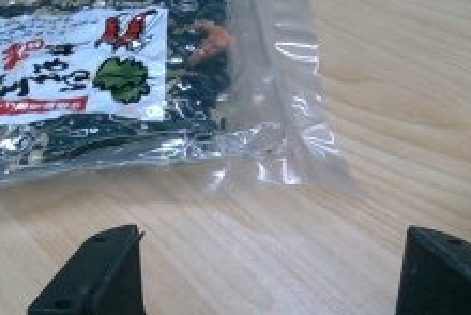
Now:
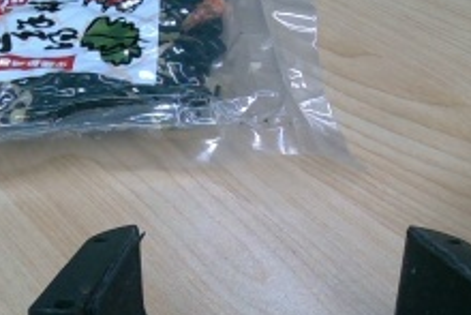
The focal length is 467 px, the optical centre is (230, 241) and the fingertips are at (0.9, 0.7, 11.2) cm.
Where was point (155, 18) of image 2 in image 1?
[162, 56]
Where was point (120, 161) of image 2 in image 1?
[133, 195]
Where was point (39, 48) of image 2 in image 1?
[54, 90]
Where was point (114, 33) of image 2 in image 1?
[124, 72]
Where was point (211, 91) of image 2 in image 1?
[217, 124]
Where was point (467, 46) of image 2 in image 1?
[468, 65]
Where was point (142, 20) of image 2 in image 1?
[150, 58]
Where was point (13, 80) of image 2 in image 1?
[31, 123]
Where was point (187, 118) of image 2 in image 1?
[193, 153]
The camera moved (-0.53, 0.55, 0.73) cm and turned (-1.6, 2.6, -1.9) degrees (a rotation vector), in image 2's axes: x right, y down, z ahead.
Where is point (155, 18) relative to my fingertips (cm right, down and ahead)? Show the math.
In image 1: (162, 56)
Lens distortion: small
Corrected for the turn = (162, 56) rotated by (1.6, -2.6, 1.9) degrees = (146, 37)
Shift in y = 37 - 18 = 19 px
Pixels from centre = 37 - 241 = -204 px
Depth = (focal length · move down - pixels from centre · move ahead) / shift = (467 · 0.55 - (-204) · 0.73) / 19 = (256.85 - (-148.92)) / 19 = 405.77 / 19 = 21.4 cm
Right of the camera = (x - centre x) · depth / focal length = (155 - 230) · 21.4 / 467 = -3.4 cm
Down from the camera = (y - centre y) · depth / focal length = (18 - 241) · 21.4 / 467 = -10.2 cm
From the fingertips = (right, down, depth) - fingertips = (-3.4, -10.2, 21.4) - (0.9, 0.7, 11.2) = (-4.3, -10.9, 10.2) cm
Between the fingers? no
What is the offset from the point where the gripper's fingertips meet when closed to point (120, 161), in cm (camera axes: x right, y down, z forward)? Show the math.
In image 1: (133, 195)
Lens distortion: small
Corrected for the turn = (133, 195) rotated by (1.6, -2.6, 1.9) degrees = (112, 178)
Shift in y = 178 - 161 = 17 px
Pixels from centre = 178 - 241 = -63 px
Depth = (focal length · move down - pixels from centre · move ahead) / shift = (467 · 0.55 - (-63) · 0.73) / 17 = (256.85 - (-45.99)) / 17 = 302.84 / 17 = 17.8 cm
Right of the camera = (x - centre x) · depth / focal length = (120 - 230) · 17.8 / 467 = -4.2 cm
Down from the camera = (y - centre y) · depth / focal length = (161 - 241) · 17.8 / 467 = -3.0 cm
From the fingertips = (right, down, depth) - fingertips = (-4.2, -3.0, 17.8) - (0.9, 0.7, 11.2) = (-5.1, -3.7, 6.6) cm
Between the fingers? no
